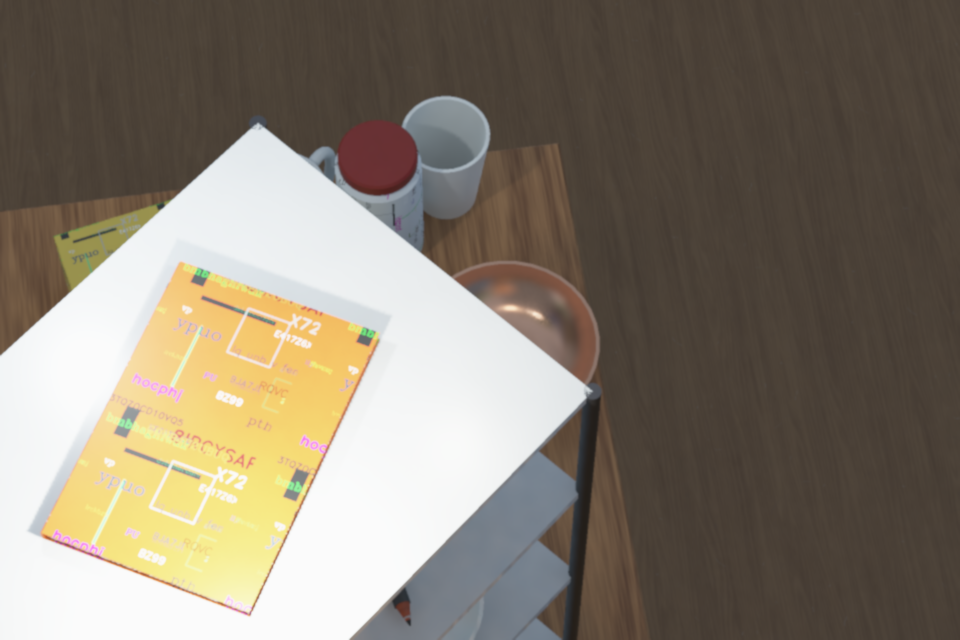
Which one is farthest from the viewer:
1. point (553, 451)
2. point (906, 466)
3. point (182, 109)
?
point (182, 109)

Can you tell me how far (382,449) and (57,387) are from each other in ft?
0.72

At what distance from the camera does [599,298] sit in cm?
344.7

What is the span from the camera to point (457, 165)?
8.074 feet

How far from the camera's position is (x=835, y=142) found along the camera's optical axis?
3552 mm

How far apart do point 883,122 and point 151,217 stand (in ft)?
4.78

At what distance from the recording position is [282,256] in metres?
1.88

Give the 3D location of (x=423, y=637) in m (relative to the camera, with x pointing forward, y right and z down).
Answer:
(1.926, -0.039, 0.219)

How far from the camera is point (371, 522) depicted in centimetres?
179.5

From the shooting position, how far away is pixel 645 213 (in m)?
3.50

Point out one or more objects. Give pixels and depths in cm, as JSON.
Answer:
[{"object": "book", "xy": [212, 438], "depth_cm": 181.1}, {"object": "cup", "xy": [449, 153], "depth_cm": 245.0}]

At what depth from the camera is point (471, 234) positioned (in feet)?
8.01

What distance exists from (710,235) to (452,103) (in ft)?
3.75

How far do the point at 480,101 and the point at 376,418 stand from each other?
1.78 m

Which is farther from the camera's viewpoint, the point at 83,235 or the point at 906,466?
the point at 906,466

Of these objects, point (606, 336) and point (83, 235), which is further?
point (606, 336)

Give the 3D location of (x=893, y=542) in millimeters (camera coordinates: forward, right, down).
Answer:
(3299, 489, 263)

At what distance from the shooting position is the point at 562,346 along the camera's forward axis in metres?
2.38
